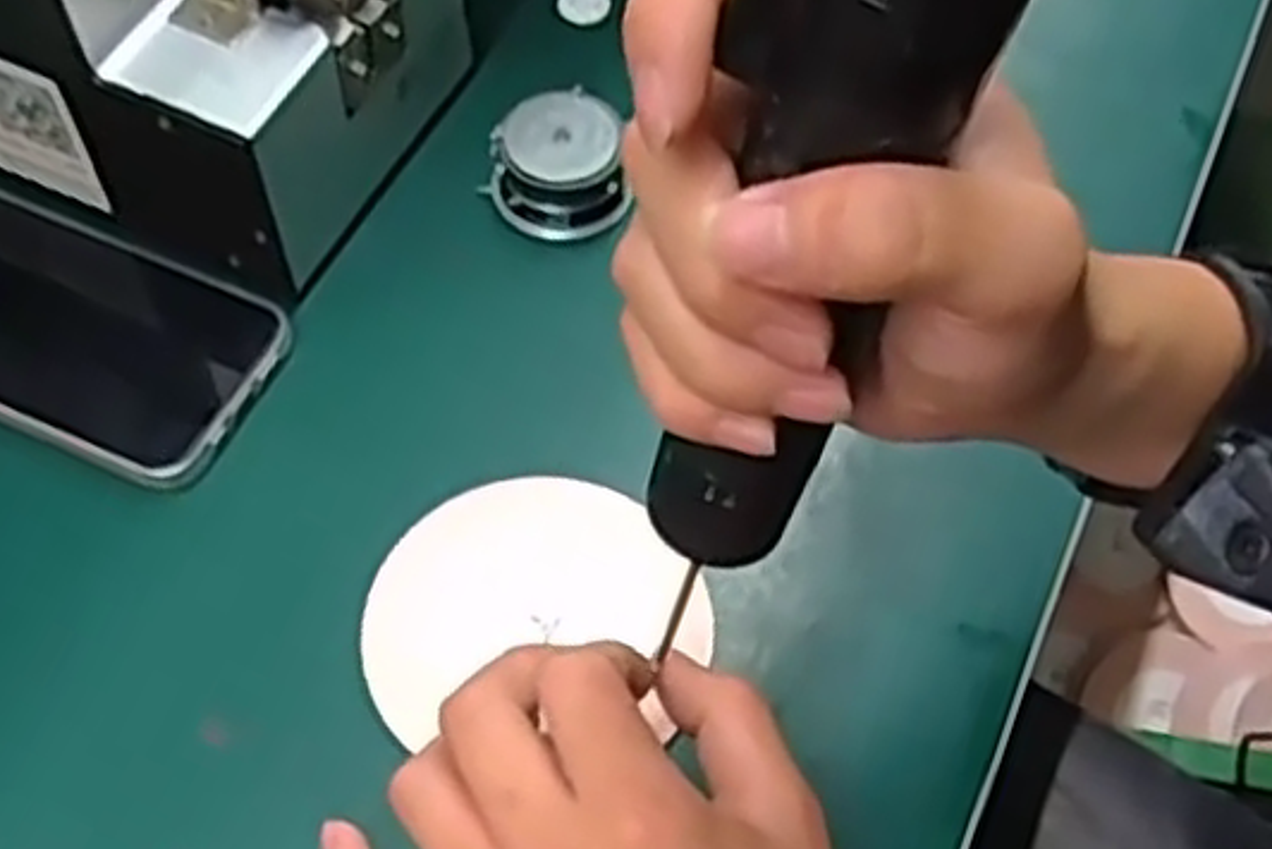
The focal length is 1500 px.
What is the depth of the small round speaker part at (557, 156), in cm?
52.2
